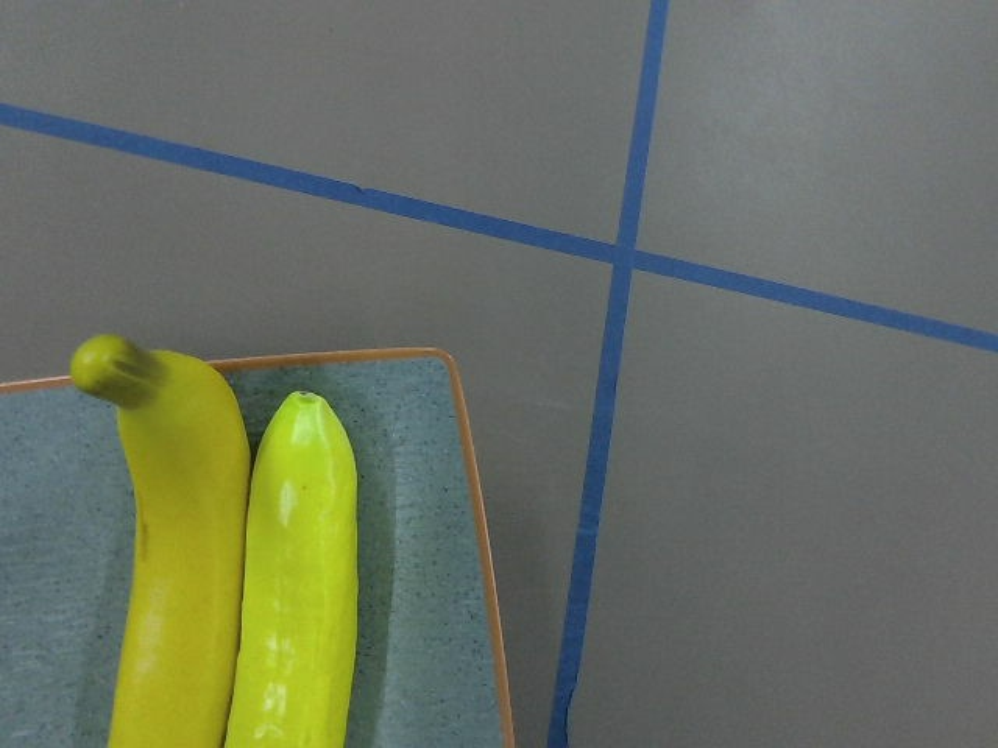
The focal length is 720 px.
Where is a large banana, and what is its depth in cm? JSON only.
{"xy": [300, 591], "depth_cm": 24.5}
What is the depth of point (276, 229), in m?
0.337
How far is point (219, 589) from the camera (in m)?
0.241
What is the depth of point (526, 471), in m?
0.338
